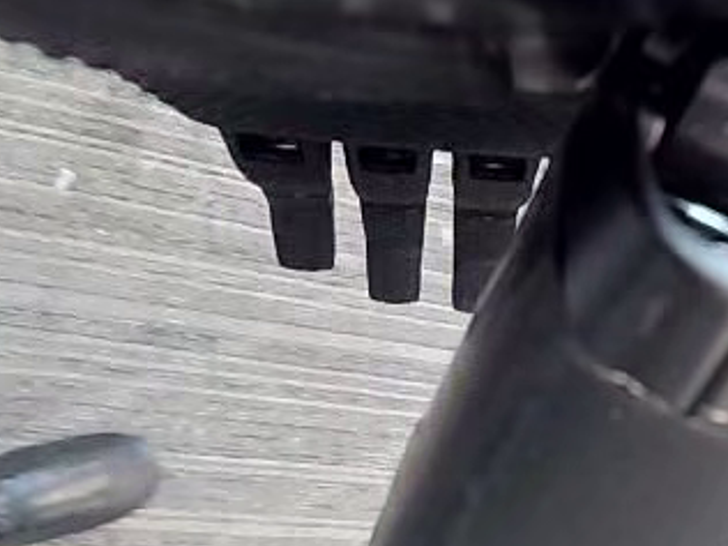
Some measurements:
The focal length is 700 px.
line length pixel (164, 503) to pixel (61, 8) (centimeters):
58
pixel (24, 296) camera depth (centimeters):
60
depth of pixel (399, 169) (centimeters):
12
range pixel (24, 296) to pixel (533, 489) (centimeters):
60
